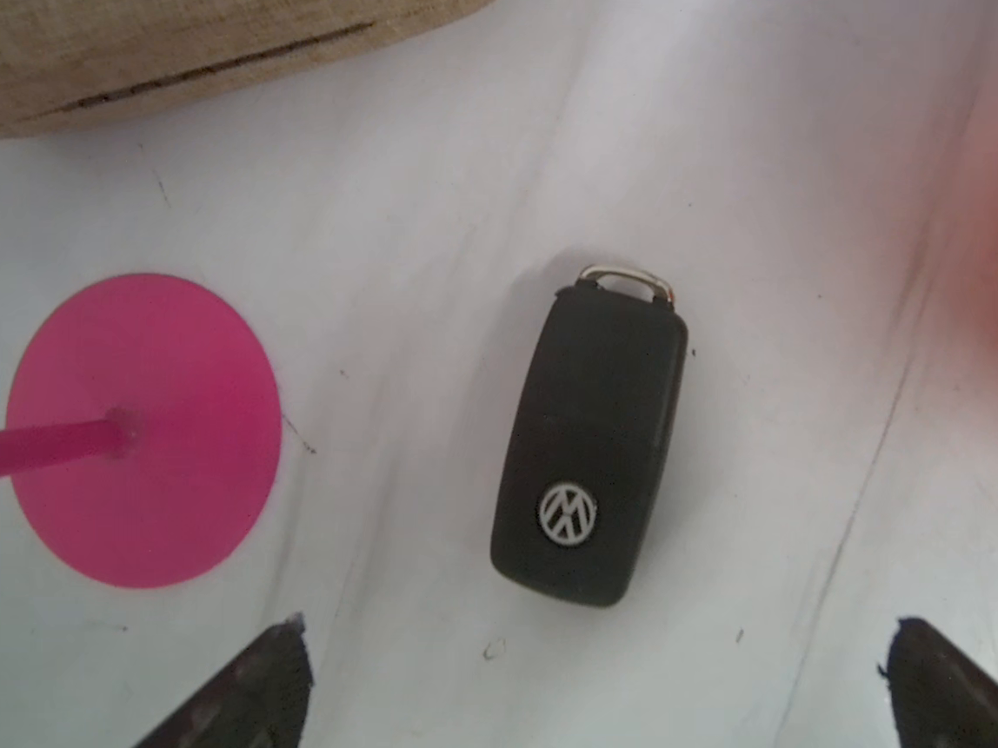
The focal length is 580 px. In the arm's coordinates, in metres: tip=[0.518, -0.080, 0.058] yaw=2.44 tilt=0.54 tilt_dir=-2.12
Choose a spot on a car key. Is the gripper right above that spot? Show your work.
Car key: pixel (590, 440)
Where the gripper would land: (592, 580)
Offset right in the image ≈ -0.001 m
Offset up in the image ≈ 0.027 m
Image right, in the arm's axes = (cos(yaw), sin(yaw)) = (cos(2.44), sin(2.44)) = (-0.764, 0.645)
Image up, in the arm's axes = (-sin(yaw), cos(yaw)) = (-0.645, -0.764)
Move = offset right * image right + offset up * image up = -0.001 * (-0.764, 0.645) + 0.027 * (-0.645, -0.764) = (-0.017, -0.021) m
Goal = tip + move = (0.518, -0.080) + (-0.017, -0.021) = (0.501, -0.101) m
Distance to move = sqrt((-0.017)^2 + (-0.021)^2) = 0.027 m
Lined up (within 0.02 m)? 0.027 >= 0.02, so no
